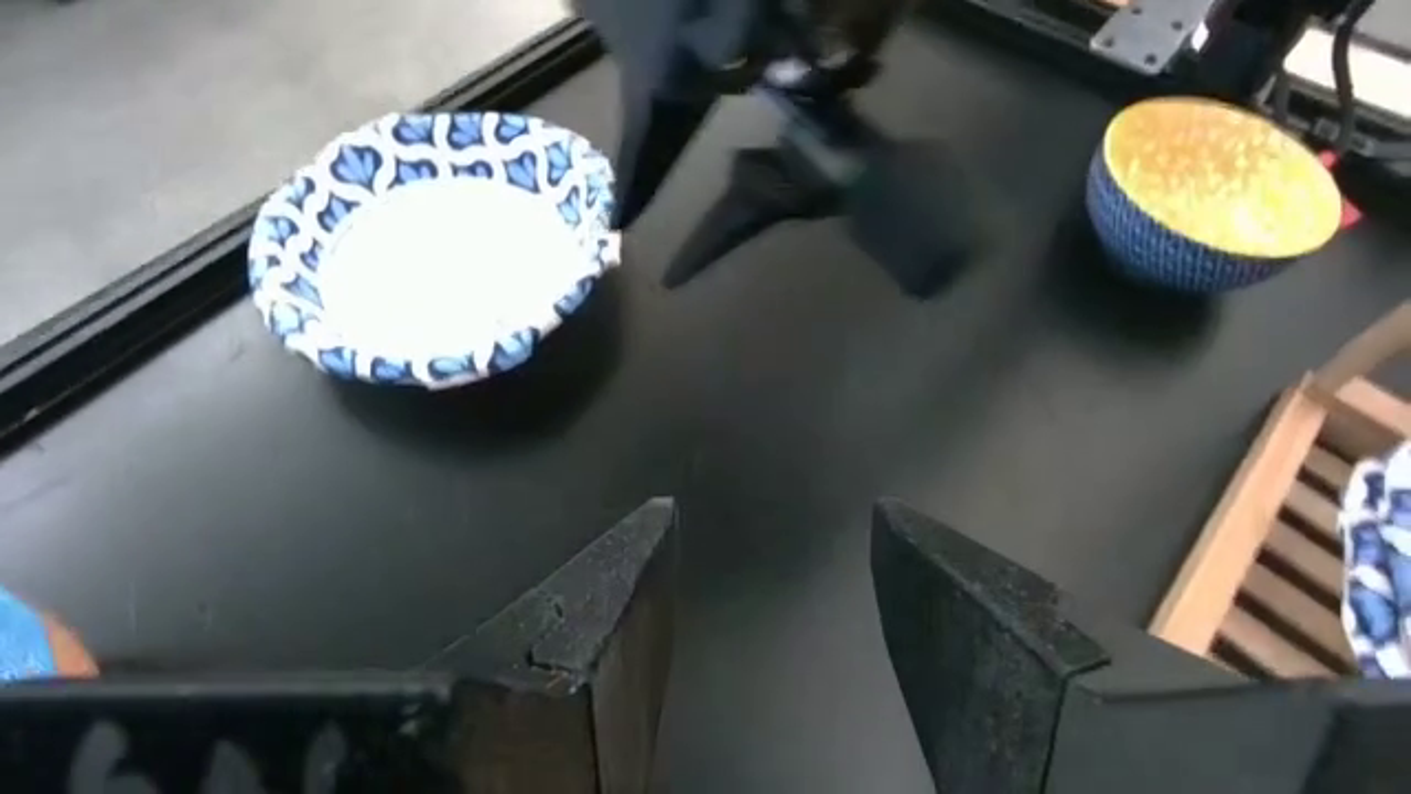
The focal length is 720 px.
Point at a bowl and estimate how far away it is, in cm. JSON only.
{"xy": [433, 239], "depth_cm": 39.9}
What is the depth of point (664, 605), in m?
0.091
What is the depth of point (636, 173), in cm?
26.2
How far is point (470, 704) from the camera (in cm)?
3.6
